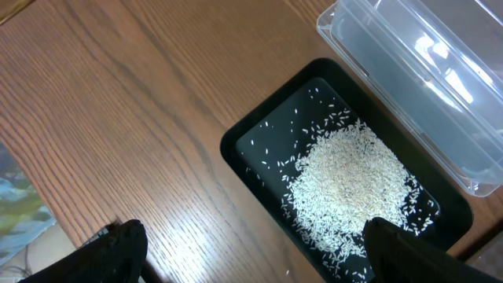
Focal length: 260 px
1. If the rice @ (x=350, y=185) is the target, which direction of camera turn would worsen the aim, left or right? Return JSON.
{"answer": "left"}
2. If the rice @ (x=350, y=185) were moved farther out on its current side of the gripper, which way would it go in the image, right or left? Return JSON.
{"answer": "right"}
